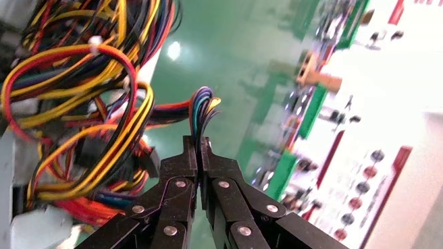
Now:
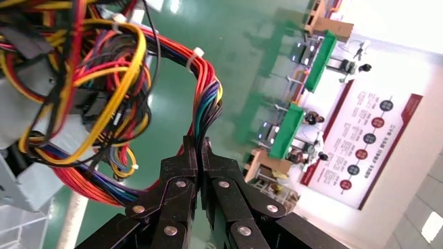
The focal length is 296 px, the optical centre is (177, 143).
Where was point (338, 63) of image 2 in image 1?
[329, 113]
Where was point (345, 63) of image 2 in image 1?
[336, 113]
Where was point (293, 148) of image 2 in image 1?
[287, 194]
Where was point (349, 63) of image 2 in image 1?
[340, 113]
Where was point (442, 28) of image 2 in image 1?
[426, 85]
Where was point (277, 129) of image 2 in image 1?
[271, 174]
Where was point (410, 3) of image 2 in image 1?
[395, 61]
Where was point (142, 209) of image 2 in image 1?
on the gripper
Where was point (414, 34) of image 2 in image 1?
[401, 89]
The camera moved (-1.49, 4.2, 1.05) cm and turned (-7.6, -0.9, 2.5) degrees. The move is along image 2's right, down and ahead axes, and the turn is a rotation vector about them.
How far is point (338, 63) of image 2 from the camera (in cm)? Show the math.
Match in image 1: (329, 113)
Lens distortion: small
Corrected for the turn = (329, 113) rotated by (7.6, 0.9, -2.5) degrees = (336, 65)
Disparity in x = 336 − 338 = -2 px, too small to triangulate
Estimated depth ≈ 593.0 cm
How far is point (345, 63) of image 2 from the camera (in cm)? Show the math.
Match in image 1: (336, 113)
Lens distortion: small
Corrected for the turn = (336, 113) rotated by (7.6, 0.9, -2.5) degrees = (344, 65)
Disparity in y = 65 − 63 = 2 px, too small to triangulate
Estimated depth ≈ 582.3 cm
